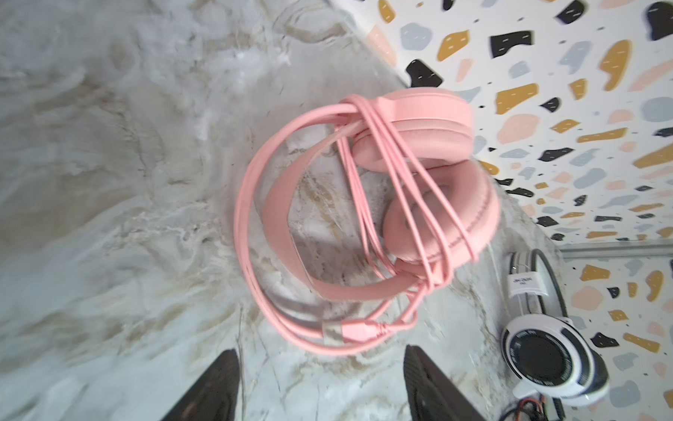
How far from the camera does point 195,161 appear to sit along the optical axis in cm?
16.8

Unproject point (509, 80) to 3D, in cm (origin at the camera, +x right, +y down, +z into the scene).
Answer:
(22.7, -15.9, 35.1)

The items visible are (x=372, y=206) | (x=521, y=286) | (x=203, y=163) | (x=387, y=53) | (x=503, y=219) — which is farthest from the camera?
(x=503, y=219)

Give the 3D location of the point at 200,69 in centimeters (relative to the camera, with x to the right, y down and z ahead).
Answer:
(-9.8, -9.4, 18.0)

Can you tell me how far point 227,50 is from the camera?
0.195 meters

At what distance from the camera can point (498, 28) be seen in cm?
30.1

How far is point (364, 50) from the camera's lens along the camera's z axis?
299mm

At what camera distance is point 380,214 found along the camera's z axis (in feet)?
0.894

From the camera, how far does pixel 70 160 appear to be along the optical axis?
0.129 meters

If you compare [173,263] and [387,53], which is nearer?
[173,263]

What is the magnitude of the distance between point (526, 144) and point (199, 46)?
1.602 ft

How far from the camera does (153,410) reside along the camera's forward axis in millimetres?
133

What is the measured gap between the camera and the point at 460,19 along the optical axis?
0.300 metres

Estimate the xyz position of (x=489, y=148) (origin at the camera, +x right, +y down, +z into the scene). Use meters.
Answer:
(0.268, -0.101, 0.463)

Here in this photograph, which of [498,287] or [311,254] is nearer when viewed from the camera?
[311,254]

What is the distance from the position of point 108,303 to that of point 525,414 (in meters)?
0.574

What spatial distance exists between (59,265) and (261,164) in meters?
0.114

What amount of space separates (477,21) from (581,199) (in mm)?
440

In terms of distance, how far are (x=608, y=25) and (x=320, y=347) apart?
0.410m

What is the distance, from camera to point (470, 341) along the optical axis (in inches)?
13.50

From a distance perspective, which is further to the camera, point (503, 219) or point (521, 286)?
point (503, 219)

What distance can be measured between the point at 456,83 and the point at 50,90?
1.359 feet

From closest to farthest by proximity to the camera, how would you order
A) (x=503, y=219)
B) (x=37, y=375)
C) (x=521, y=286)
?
(x=37, y=375) → (x=521, y=286) → (x=503, y=219)
